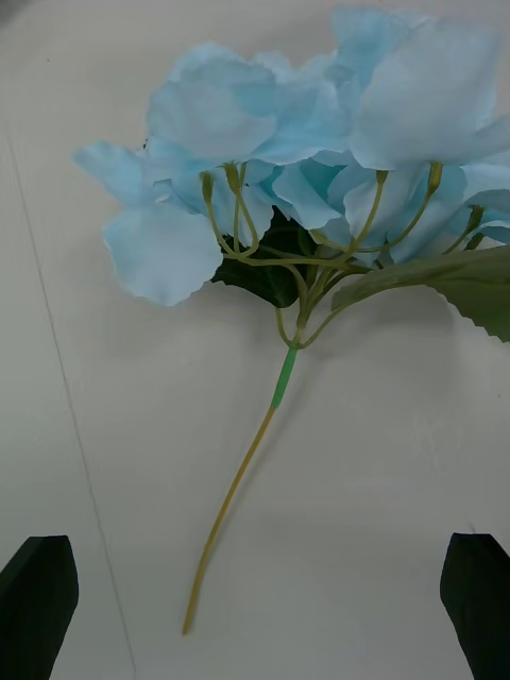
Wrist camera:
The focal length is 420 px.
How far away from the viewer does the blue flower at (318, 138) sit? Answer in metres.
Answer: 0.109 m
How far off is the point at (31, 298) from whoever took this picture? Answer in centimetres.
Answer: 21.9 cm
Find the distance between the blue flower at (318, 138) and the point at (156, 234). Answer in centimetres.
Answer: 5.9 cm
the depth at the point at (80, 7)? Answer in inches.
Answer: 7.8 in
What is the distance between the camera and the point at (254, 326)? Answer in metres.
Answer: 0.200 m
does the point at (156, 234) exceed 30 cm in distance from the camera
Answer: no
